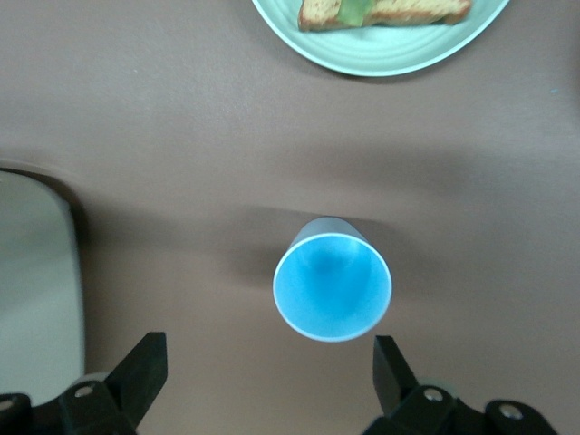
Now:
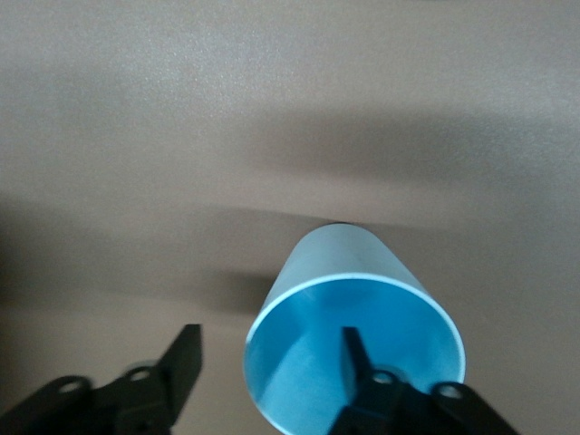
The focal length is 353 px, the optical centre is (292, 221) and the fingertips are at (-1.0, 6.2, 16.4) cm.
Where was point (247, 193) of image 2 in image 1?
[269, 197]
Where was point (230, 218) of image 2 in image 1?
[257, 213]
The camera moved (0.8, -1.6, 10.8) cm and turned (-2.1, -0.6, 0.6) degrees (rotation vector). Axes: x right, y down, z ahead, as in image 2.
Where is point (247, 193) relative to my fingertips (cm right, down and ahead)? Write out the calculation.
Match in image 1: (269, 197)
Lens distortion: small
Corrected for the turn = (269, 197) rotated by (2.1, 0.6, -0.6) degrees = (272, 184)
Shift in x = 272 − 247 = 25 px
Pixels from centre = 272 − 292 = -20 px
Depth = (focal length × move right − pixels from centre × move ahead) / shift = (353 × 0.8 − (-20) × 10.8) / 25 = (282.4 − (-216)) / 25 = 498.4 / 25 = 19.9 cm
Right of the camera = (x − centre x) × depth / focal length = (247 − 292) × 19.9 / 353 = -2.5 cm
Down from the camera = (y − centre y) × depth / focal length = (193 − 221) × 19.9 / 353 = -1.6 cm
Offset = (right, down, depth) − fingertips = (-2.5, -1.6, 19.9) − (-1.0, 6.2, 16.4) = (-1.5, -7.8, 3.5) cm
Is that point where the fingertips would close? no
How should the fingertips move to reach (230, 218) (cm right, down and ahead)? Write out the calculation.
Match in image 1: (257, 213)
Lens distortion: small
Corrected for the turn = (257, 213) rotated by (2.1, 0.6, -0.6) degrees = (261, 200)
Shift in x = 261 − 230 = 31 px
Pixels from centre = 261 − 292 = -31 px
Depth = (focal length × move right − pixels from centre × move ahead) / shift = (353 × 0.8 − (-31) × 10.8) / 31 = (282.4 − (-334.8)) / 31 = 617.2 / 31 = 19.9 cm
Right of the camera = (x − centre x) × depth / focal length = (230 − 292) × 19.9 / 353 = -3.5 cm
Down from the camera = (y − centre y) × depth / focal length = (218 − 221) × 19.9 / 353 = -0.2 cm
Offset = (right, down, depth) − fingertips = (-3.5, -0.2, 19.9) − (-1.0, 6.2, 16.4) = (-2.5, -6.4, 3.5) cm
Is that point where the fingertips would close? no
